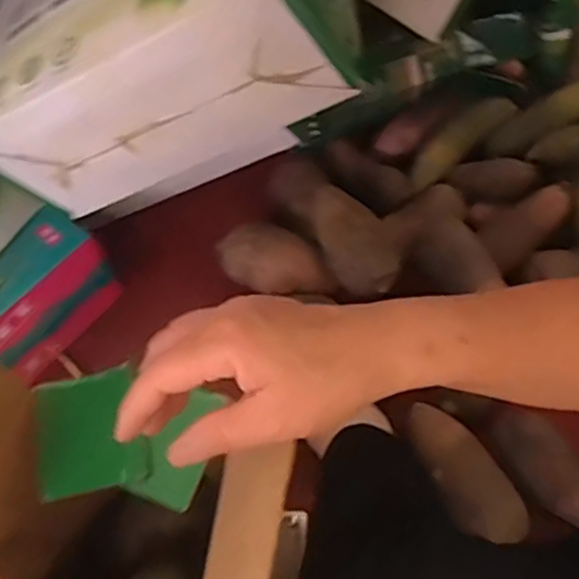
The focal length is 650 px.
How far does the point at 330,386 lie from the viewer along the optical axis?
0.993 ft

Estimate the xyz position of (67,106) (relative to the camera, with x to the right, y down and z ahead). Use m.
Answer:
(-0.178, -0.149, 0.532)

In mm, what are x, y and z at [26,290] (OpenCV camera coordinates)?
(-288, -1, 749)

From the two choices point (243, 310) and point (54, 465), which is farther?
point (54, 465)

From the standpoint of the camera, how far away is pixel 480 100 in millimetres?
894

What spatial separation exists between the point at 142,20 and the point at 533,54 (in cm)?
60.9

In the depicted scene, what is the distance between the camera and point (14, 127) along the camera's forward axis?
1.862 feet

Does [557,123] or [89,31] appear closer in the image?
[89,31]

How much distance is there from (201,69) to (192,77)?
0.011 metres

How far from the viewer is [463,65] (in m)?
0.860

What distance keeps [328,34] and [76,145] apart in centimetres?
24.6

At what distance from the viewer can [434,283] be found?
78.3cm

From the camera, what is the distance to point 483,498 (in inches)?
25.56

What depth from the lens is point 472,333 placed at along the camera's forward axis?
315 millimetres

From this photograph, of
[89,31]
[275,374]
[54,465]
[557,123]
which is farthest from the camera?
[557,123]

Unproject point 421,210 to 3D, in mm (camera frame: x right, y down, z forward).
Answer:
(183, -110, 871)

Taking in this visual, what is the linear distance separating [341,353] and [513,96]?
0.728 meters

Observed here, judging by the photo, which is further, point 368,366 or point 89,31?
point 89,31

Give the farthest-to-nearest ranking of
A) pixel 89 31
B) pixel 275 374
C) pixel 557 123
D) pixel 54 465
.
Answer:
pixel 557 123, pixel 89 31, pixel 54 465, pixel 275 374

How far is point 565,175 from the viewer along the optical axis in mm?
868

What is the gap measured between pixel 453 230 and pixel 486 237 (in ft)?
0.236

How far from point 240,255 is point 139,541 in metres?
0.367

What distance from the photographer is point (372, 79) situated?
858mm
